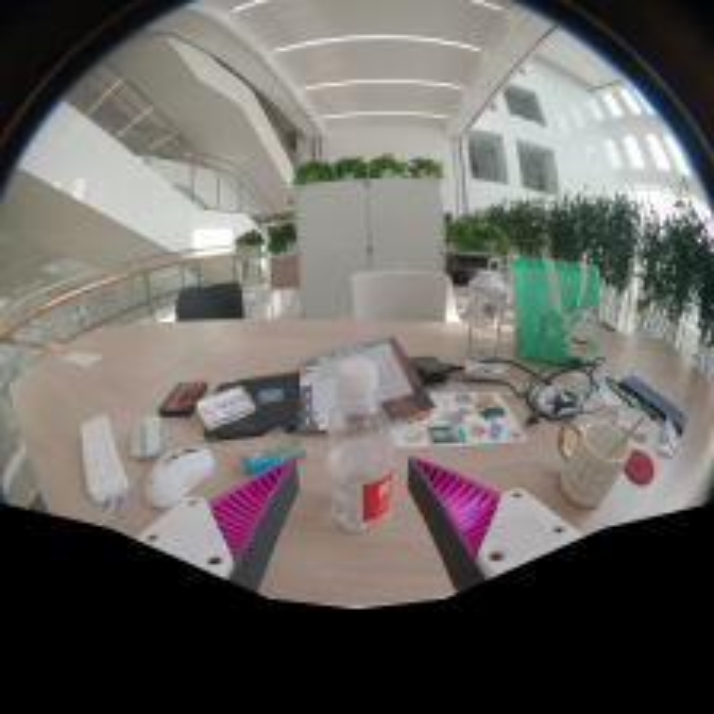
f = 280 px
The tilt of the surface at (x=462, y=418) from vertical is 89°.
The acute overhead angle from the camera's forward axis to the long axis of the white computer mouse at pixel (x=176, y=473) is 22°.
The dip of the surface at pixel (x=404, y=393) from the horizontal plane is 16°.
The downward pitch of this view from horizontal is 23°.
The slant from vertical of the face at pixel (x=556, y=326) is 1°.
